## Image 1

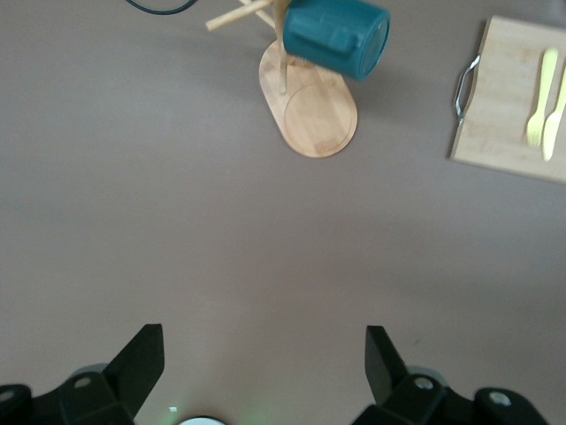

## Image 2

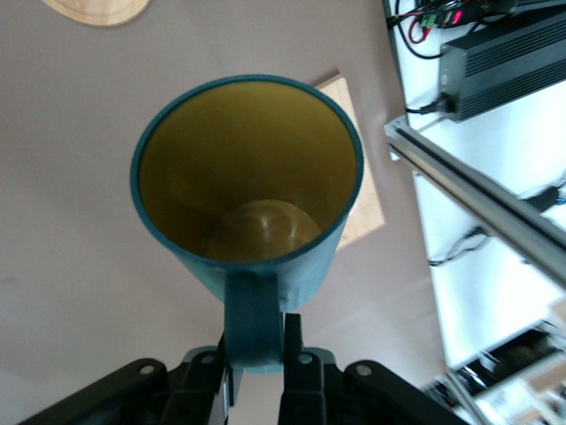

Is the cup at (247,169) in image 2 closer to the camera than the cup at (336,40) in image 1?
Yes
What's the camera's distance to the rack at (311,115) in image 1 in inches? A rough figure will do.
24 in
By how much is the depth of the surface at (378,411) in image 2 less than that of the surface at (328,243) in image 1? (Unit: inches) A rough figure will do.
22 in
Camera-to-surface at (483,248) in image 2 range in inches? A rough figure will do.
36 in
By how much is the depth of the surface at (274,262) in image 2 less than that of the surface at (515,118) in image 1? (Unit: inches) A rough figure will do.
19 in
